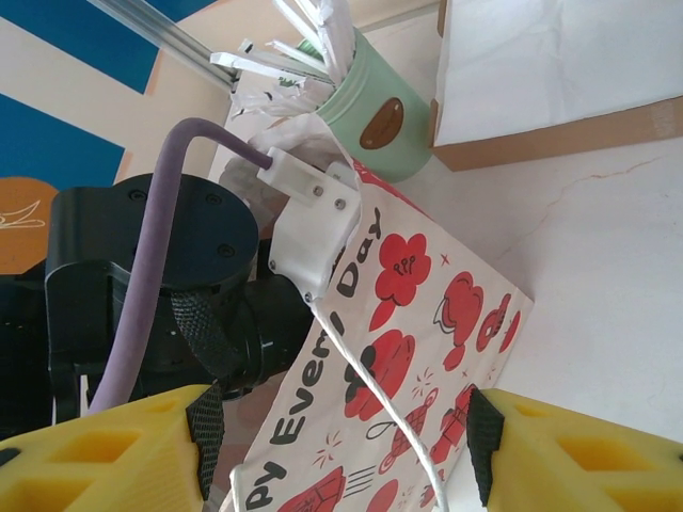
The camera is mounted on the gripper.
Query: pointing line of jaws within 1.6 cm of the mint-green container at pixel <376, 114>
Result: Nope.
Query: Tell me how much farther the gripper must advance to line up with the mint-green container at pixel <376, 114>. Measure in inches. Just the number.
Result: 13.9
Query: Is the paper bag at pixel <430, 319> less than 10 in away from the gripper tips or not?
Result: Yep.
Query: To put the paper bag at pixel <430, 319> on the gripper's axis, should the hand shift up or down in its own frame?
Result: down
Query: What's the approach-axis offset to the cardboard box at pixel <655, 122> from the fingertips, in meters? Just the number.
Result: 0.262
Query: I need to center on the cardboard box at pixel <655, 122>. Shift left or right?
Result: right
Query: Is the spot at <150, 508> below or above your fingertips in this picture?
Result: Below.
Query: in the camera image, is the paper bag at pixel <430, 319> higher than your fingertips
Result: Yep.
